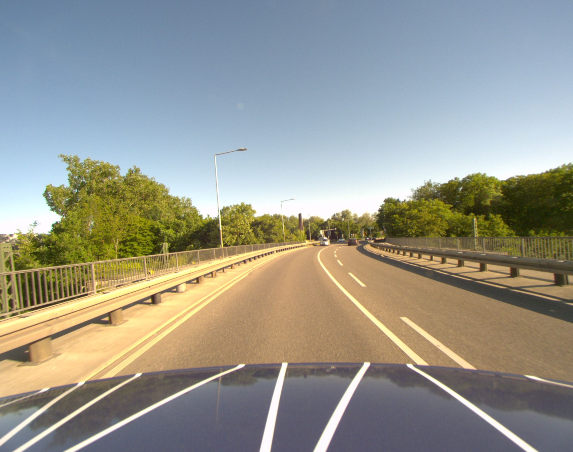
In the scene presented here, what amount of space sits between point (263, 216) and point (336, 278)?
124ft

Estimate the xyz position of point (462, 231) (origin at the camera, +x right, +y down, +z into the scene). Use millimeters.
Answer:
(37683, 1247, 52658)

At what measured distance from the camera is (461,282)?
8.27 metres

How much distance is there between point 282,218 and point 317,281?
1338 inches

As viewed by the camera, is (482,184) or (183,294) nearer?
(183,294)

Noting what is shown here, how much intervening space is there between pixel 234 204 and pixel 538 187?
72.7m

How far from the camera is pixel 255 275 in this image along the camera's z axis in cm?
1104

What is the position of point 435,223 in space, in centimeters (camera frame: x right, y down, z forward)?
(3109, -45, 5117)

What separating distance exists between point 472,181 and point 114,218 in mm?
80961

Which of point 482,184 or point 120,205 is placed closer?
point 120,205

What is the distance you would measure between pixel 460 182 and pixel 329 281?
7568 cm

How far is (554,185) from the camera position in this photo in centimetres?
5533

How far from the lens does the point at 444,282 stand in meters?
8.42

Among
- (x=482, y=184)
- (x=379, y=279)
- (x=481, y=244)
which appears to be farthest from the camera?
(x=482, y=184)

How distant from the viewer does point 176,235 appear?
47299 millimetres

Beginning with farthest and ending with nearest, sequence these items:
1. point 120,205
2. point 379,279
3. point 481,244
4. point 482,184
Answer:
point 482,184
point 120,205
point 481,244
point 379,279

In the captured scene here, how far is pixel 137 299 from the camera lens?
15.3 feet

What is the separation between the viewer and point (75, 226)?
3551cm

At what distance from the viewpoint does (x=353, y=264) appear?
47.9ft

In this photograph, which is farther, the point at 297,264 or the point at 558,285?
the point at 297,264

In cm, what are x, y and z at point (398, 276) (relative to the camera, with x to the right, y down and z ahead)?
(460, 209, 996)

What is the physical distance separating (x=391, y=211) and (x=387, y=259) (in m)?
51.2

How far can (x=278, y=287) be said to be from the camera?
326 inches
